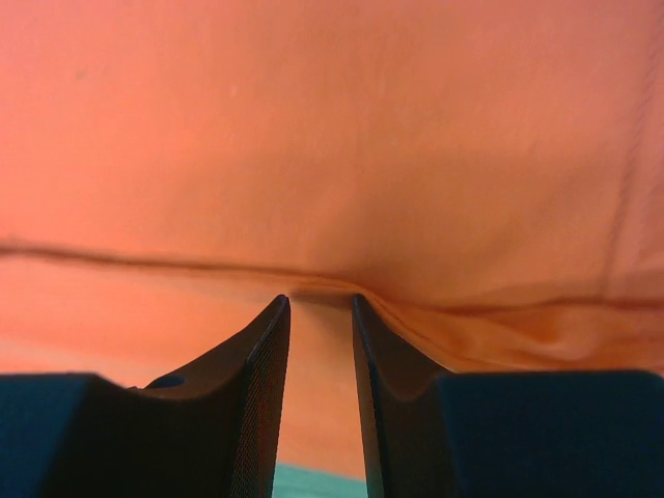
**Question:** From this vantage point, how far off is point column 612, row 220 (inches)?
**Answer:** 4.8 inches.

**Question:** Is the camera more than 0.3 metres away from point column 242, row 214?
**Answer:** No.

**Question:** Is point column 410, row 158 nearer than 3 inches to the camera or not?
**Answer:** No.

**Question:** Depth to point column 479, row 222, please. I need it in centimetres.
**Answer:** 13.4 centimetres.

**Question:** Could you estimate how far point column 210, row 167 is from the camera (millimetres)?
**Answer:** 155 millimetres.

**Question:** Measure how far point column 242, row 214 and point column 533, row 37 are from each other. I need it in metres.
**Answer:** 0.111 metres.

